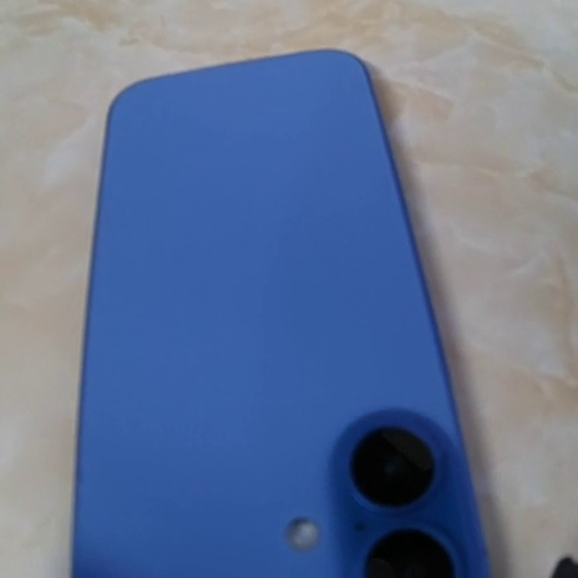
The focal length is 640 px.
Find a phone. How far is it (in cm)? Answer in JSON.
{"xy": [269, 435], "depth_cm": 11.1}
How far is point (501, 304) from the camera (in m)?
0.13
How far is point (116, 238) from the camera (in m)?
0.14
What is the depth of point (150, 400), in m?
0.12
